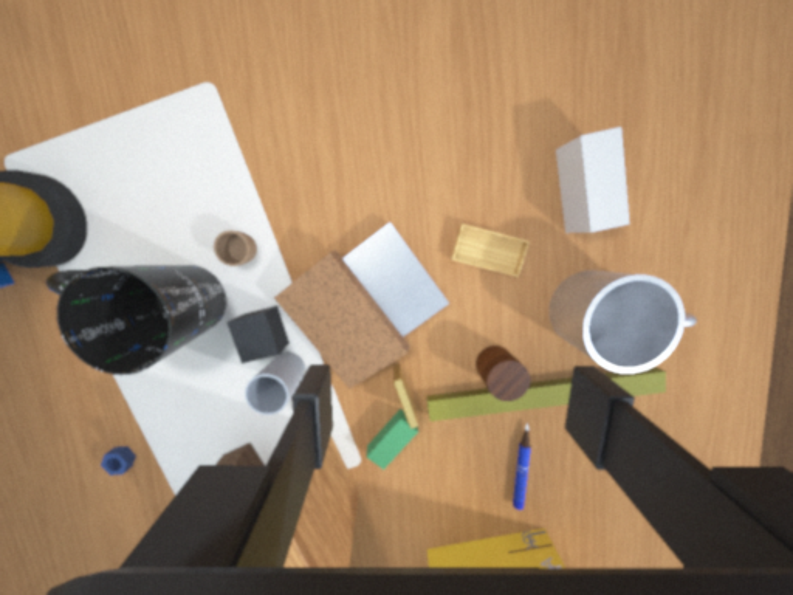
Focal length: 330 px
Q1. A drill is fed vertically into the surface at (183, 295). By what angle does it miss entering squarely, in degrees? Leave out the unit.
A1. 86

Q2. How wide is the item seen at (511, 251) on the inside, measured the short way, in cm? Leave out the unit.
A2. 3.2

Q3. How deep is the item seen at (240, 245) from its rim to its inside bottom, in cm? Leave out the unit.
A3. 2.0

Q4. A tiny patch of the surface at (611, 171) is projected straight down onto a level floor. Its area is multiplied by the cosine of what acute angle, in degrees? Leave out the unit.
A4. 0

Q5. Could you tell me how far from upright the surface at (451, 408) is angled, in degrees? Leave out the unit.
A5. 90

